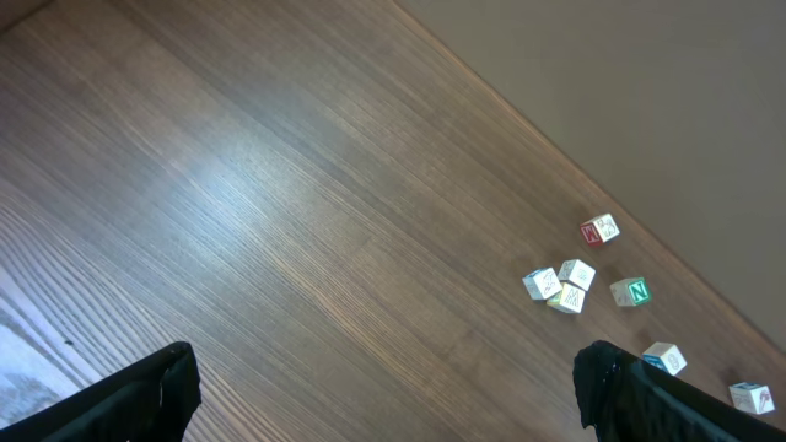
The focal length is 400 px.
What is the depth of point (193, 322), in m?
0.43
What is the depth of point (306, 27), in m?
0.53
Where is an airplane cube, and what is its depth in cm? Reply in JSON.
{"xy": [577, 271], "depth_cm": 50.2}
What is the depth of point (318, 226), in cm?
47.8
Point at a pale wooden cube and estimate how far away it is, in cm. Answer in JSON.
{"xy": [661, 355], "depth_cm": 50.5}
